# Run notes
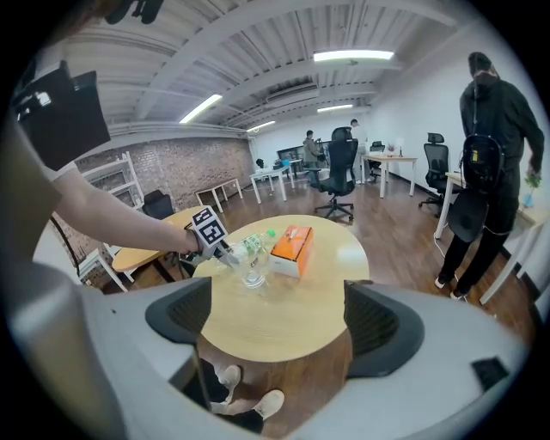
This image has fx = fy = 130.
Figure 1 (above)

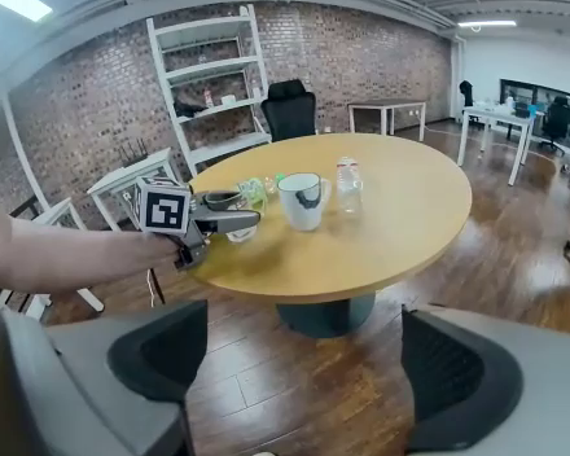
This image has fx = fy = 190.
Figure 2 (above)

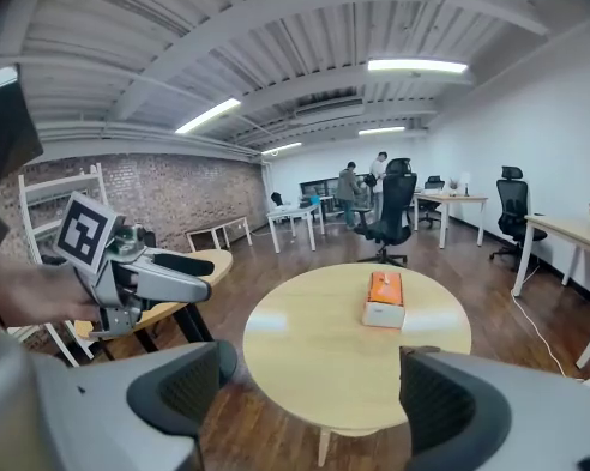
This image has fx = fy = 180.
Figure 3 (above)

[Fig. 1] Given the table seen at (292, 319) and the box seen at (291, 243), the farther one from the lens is the box.
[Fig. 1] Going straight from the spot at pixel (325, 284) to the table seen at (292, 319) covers 115mm.
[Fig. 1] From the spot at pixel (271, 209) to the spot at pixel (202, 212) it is 2490mm.
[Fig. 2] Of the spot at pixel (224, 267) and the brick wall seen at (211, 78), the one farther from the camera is the brick wall seen at (211, 78).
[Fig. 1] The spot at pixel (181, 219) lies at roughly 1006mm from the camera.
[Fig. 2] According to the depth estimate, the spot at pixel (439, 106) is 3625mm from the camera.
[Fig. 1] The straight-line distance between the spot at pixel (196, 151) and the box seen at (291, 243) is 4481mm.
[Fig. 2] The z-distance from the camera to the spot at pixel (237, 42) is 1790mm.
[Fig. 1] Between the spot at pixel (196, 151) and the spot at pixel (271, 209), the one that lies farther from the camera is the spot at pixel (196, 151).
